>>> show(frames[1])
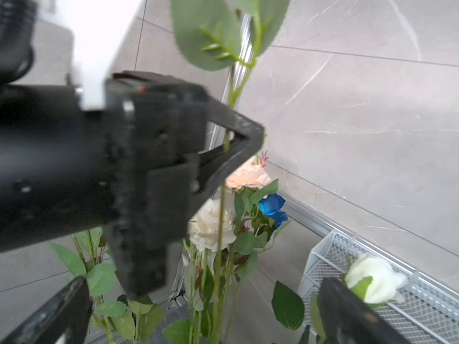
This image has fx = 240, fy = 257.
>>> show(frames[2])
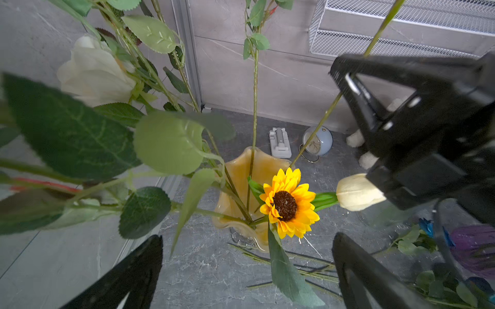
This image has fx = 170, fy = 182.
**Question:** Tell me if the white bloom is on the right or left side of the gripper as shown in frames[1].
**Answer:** right

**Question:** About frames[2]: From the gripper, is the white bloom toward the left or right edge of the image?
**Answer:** left

